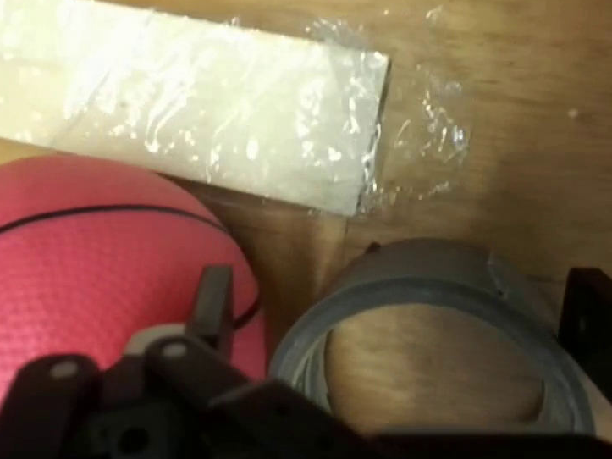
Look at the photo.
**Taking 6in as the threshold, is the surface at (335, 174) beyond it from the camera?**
yes

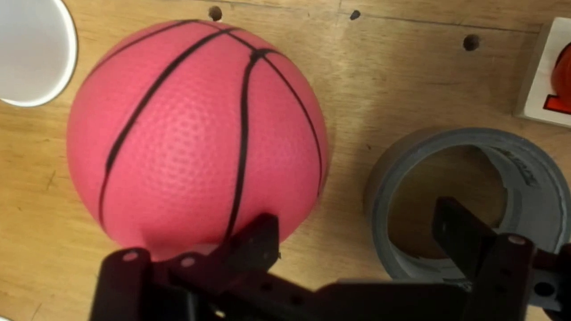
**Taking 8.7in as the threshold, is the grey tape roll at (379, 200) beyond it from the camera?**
no

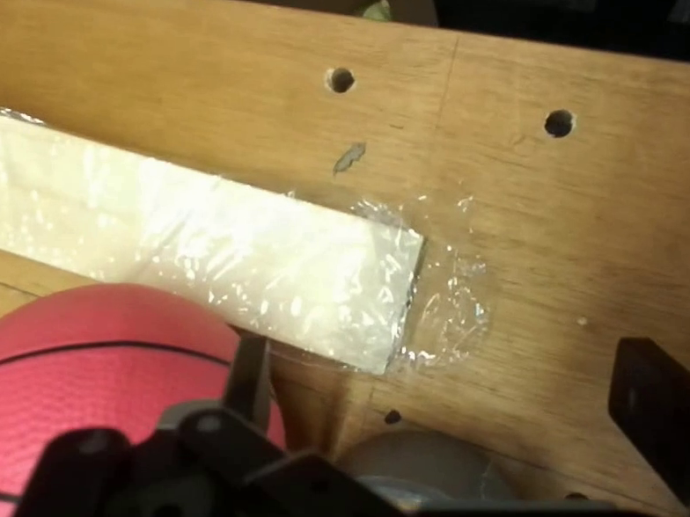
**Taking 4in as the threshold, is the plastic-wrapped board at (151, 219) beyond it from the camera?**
yes

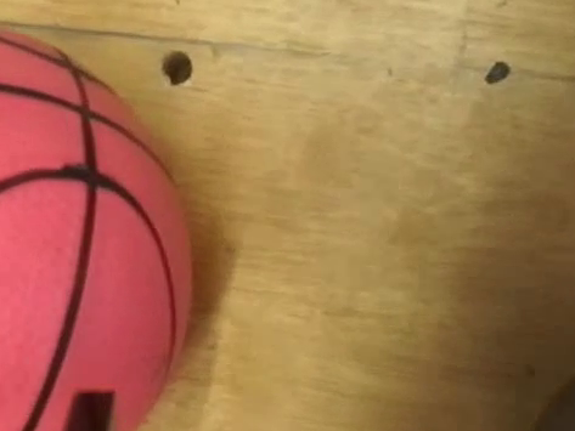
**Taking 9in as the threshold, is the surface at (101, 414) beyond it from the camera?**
no

